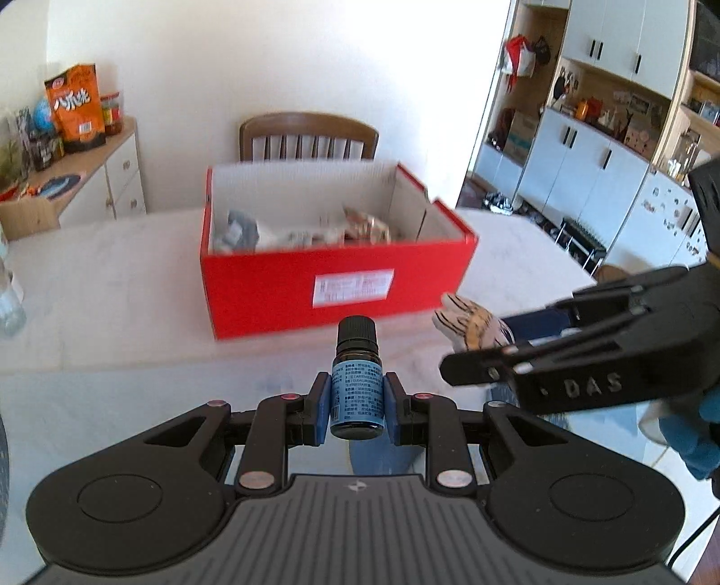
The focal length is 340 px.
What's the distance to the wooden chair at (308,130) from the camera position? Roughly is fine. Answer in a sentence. The distance from the camera to the wooden chair at (308,130) is 986 millimetres.
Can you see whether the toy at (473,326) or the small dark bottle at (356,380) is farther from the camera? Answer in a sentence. Between the toy at (473,326) and the small dark bottle at (356,380), the greater distance from the camera belongs to the toy.
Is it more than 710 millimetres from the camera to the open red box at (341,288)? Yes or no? No
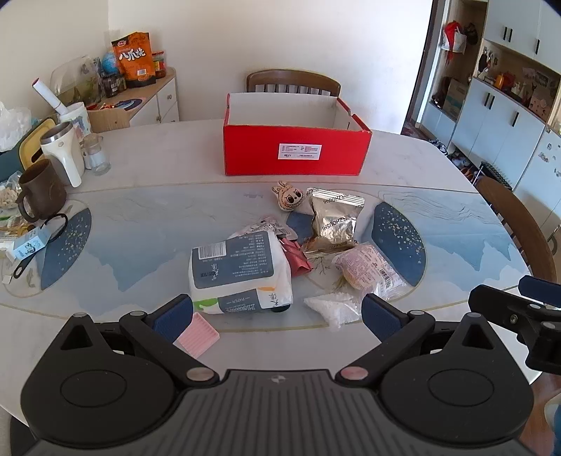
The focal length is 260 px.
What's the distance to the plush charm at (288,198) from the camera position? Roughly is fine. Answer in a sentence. The distance from the camera to the plush charm at (288,198) is 425 millimetres.
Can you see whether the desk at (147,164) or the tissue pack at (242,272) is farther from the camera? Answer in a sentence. Between the desk at (147,164) and the tissue pack at (242,272), the greater distance from the camera belongs to the desk.
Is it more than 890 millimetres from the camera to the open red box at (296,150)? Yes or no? No
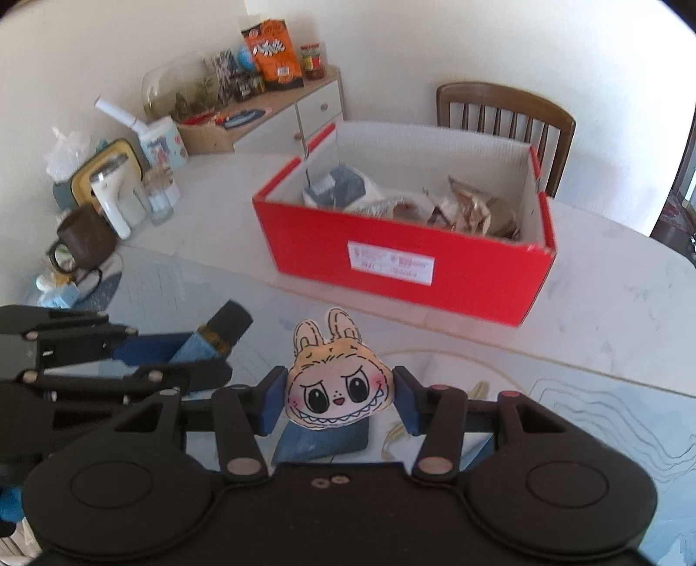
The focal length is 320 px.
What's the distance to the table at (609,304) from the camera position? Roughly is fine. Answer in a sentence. The distance from the camera to the table at (609,304) is 285 millimetres.
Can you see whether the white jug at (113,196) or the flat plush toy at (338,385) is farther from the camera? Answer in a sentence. Between the white jug at (113,196) and the flat plush toy at (338,385), the greater distance from the camera belongs to the white jug.
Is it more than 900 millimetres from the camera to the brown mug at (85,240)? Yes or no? No
